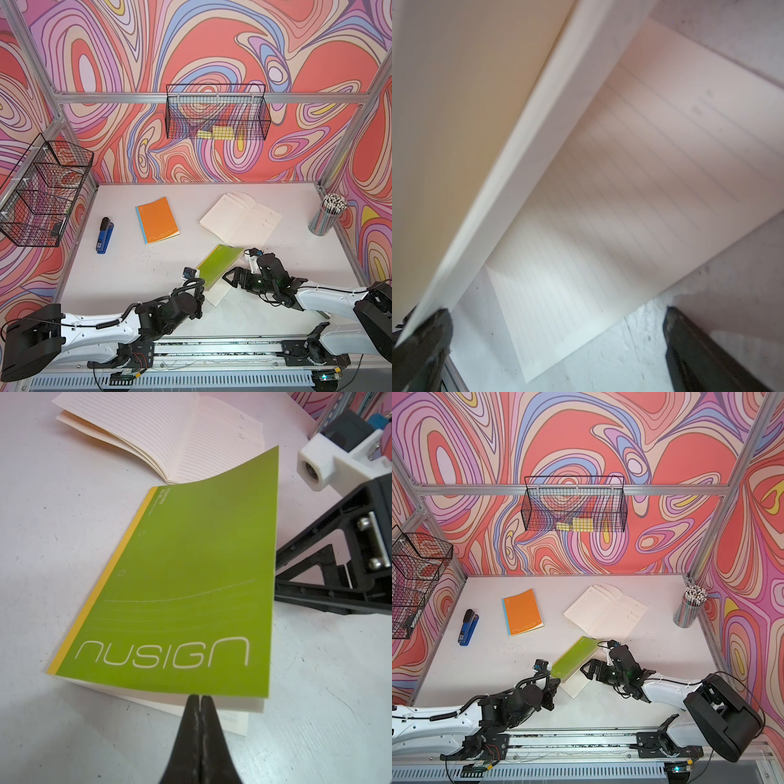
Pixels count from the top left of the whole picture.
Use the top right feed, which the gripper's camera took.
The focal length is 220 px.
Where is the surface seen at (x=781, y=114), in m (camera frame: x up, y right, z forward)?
(0.025, 0.064, 0.082)

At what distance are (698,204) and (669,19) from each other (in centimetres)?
7.8

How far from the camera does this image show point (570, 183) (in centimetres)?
14.1

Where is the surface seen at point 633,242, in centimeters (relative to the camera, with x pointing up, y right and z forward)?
(-2.2, 2.2, 11.4)

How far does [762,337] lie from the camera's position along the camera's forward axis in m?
0.085

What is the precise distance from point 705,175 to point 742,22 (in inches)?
2.09

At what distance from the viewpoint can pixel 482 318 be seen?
0.702 ft

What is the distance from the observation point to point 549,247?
0.500ft

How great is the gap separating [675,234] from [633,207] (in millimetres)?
22

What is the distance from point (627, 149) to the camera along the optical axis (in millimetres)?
116

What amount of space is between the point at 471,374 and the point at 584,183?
25.1 centimetres

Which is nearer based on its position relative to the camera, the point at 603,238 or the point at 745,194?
the point at 745,194

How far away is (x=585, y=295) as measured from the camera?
133mm

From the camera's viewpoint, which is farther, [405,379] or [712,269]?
[712,269]

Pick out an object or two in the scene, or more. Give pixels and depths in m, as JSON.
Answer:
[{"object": "lined page", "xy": [647, 190], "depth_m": 0.110}]

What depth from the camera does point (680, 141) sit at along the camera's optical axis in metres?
0.101

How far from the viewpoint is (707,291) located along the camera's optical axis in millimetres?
96

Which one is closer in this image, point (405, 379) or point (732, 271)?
point (405, 379)
